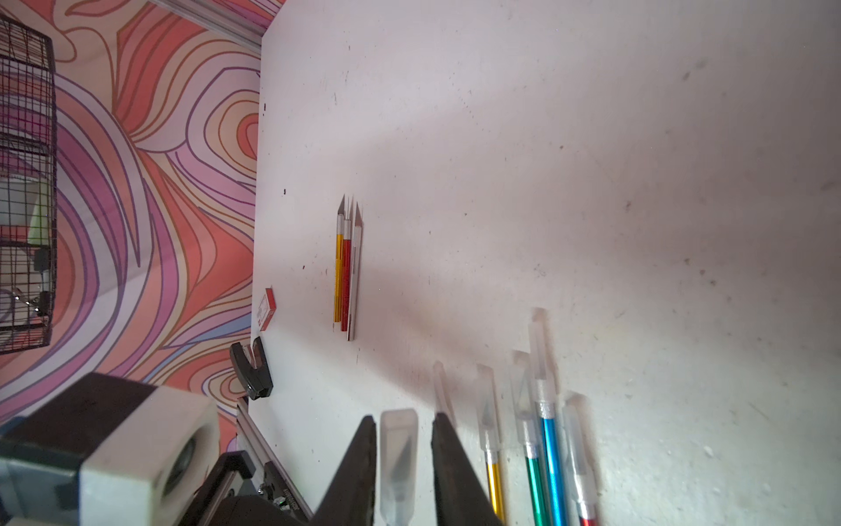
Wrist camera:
Question: In the left-right direction, how far is the translucent protective cap @ (486, 400) from the fingers? I need it in cm. Count right as positive.
Answer: 5.3

Question: Find the depth of the translucent protective cap @ (486, 400). I need it in cm.
Answer: 20.0

